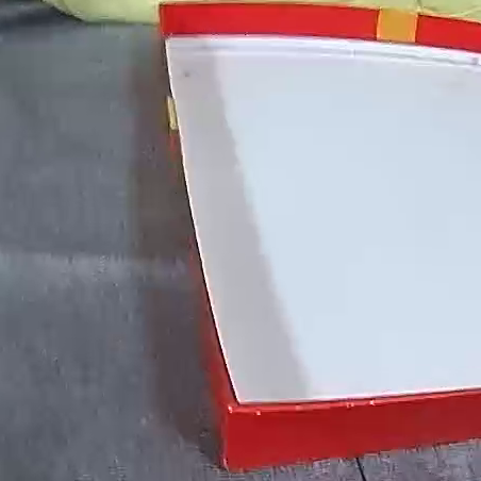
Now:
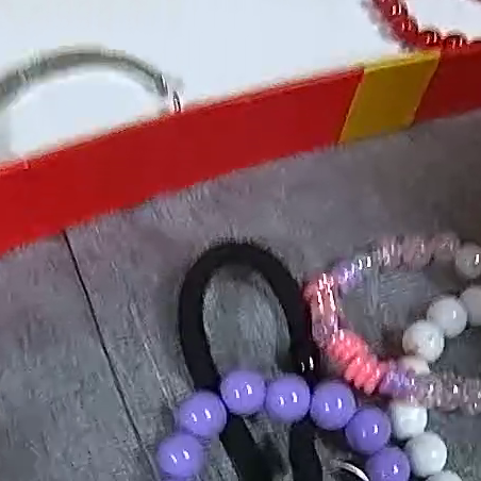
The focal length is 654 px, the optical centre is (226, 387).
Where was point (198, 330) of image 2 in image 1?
out of view
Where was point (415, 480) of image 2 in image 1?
out of view
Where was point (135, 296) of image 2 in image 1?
out of view
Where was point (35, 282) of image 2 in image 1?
out of view
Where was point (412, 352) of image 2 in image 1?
out of view
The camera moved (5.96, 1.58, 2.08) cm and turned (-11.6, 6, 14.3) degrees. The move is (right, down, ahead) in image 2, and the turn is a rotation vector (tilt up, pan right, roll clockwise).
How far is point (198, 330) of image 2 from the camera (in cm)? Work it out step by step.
Match in image 1: out of view, so can't triangulate
Estimated depth ≈ 14.4 cm
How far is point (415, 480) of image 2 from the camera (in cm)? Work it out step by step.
Match in image 1: out of view, so can't triangulate
Estimated depth ≈ 13.8 cm
